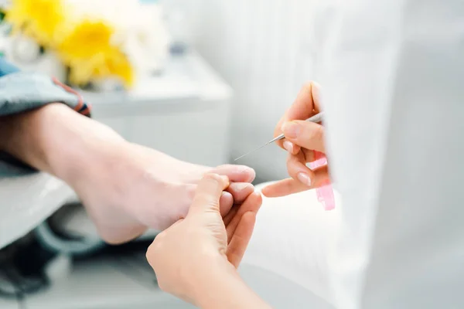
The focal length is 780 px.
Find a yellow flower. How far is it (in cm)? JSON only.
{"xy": [93, 54], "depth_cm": 116.7}
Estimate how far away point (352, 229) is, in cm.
50.5
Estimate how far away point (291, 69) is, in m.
1.263
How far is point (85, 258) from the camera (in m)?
1.237
